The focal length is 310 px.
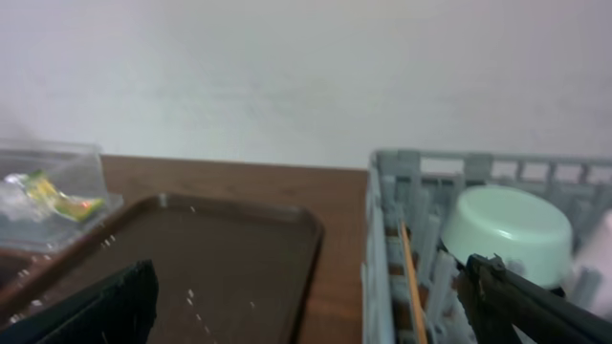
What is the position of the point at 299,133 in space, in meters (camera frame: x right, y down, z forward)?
(-0.007, -0.073, 0.612)

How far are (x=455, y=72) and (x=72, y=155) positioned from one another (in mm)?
643

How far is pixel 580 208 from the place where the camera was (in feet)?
1.115

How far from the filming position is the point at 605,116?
500 mm

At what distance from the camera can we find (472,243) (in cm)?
29.6

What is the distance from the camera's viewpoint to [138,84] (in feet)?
2.077

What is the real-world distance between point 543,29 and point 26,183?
0.837 m

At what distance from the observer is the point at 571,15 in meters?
0.456

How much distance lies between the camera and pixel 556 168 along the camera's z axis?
41.2 centimetres

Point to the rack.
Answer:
[377, 238]

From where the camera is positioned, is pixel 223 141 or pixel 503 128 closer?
pixel 503 128

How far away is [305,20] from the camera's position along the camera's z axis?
0.526 m

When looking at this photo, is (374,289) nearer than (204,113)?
Yes

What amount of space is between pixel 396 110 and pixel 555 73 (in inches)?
9.75

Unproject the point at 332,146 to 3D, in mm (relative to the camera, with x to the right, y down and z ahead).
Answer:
(57, -47, 610)

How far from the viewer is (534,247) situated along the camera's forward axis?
26.8 centimetres

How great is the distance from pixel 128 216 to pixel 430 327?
43.0 centimetres

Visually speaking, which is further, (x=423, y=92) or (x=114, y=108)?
(x=114, y=108)
